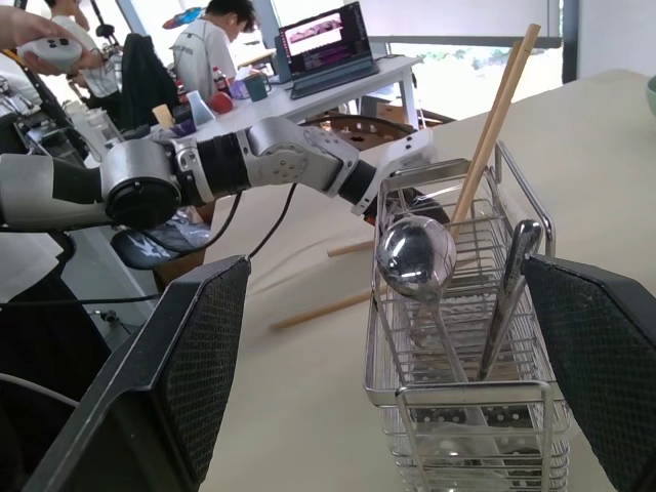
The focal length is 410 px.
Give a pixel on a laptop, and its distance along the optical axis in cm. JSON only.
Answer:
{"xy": [320, 40], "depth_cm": 147.3}

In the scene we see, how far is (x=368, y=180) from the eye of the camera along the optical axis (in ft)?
1.387

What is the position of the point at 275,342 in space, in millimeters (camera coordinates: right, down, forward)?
(-48, 98, 404)

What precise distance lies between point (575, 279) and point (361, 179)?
35.4 cm

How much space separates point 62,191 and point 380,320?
30.0cm

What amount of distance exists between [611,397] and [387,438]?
0.139 meters

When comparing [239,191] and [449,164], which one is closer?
[449,164]

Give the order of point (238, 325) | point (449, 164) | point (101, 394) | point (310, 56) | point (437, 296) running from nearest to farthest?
point (101, 394) → point (238, 325) → point (437, 296) → point (449, 164) → point (310, 56)

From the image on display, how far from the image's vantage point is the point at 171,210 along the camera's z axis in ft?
1.214

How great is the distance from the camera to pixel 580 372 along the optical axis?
0.077 metres

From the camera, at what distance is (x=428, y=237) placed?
0.708ft

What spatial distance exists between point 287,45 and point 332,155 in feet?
4.135

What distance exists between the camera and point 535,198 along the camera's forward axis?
0.571ft

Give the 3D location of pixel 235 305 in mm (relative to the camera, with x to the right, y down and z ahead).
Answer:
(-19, 14, 90)

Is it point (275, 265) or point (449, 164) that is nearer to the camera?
point (449, 164)

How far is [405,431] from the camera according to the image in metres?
0.183

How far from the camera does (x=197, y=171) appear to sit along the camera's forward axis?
0.375 meters

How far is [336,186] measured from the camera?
429 millimetres
